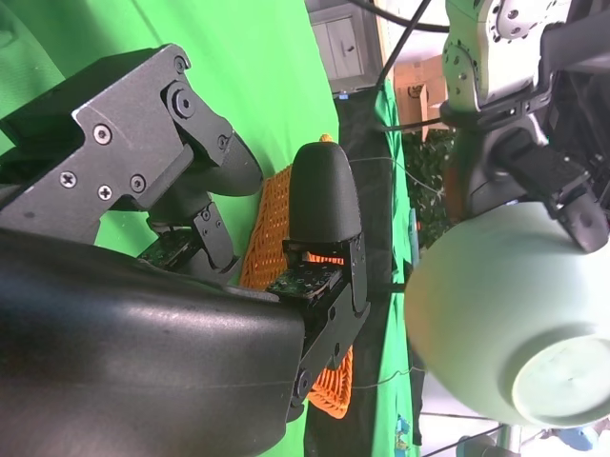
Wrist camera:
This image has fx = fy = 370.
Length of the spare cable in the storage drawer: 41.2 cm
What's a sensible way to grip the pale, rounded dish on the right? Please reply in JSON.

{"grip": "pinch the rim", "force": "gentle", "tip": "keep it steady and lower it slowly"}

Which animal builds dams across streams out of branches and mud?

The beaver.

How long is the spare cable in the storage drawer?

The spare cable in the storage drawer is 41.2 cm long.

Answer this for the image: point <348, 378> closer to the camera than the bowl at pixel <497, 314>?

No.

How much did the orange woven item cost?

Can't tell from the photo.

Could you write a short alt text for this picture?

A black robot gripper over a green cloth, with an orange basket behind it and a pale bowl held up by another arm.

